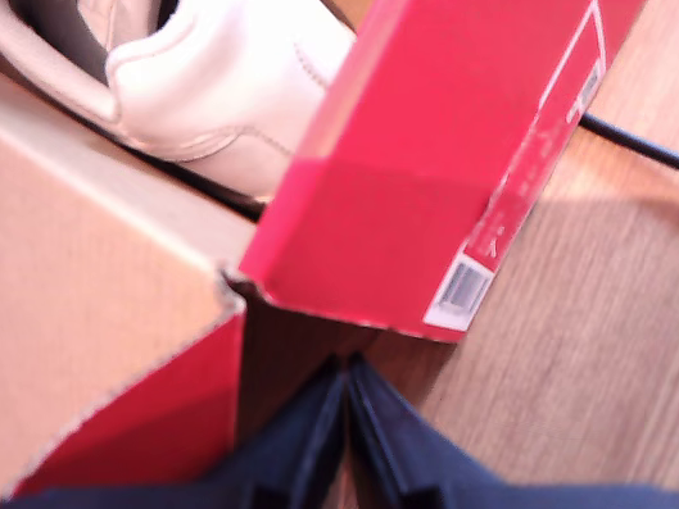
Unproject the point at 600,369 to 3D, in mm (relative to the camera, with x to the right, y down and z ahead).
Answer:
(72, 32, 163)

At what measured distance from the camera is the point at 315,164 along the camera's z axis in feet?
0.264

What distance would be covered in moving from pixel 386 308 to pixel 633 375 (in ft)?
0.276

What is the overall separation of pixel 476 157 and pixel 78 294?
8.4 cm

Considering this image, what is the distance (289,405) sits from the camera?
0.104 m

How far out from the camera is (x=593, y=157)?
17.6cm

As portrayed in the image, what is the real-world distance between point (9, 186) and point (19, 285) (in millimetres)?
22

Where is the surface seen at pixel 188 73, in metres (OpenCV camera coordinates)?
(-0.036, -0.043, 0.138)

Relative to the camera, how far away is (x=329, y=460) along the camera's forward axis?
0.341 ft

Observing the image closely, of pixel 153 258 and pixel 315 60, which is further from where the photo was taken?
pixel 315 60

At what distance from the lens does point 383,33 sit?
7.9 centimetres

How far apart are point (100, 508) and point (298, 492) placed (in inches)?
1.18

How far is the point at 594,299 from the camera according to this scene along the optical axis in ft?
0.549

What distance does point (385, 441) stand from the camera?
0.299ft

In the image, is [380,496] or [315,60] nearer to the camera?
[380,496]

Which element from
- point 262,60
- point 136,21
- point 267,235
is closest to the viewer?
point 267,235

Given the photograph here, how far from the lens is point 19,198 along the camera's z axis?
0.122 metres

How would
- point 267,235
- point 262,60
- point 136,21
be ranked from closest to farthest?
point 267,235, point 262,60, point 136,21

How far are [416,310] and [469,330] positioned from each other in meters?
0.054

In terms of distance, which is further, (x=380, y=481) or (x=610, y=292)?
(x=610, y=292)

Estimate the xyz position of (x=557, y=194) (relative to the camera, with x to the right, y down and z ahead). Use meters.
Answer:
(0.066, -0.018, 0.178)

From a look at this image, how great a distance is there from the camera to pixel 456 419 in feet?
0.580
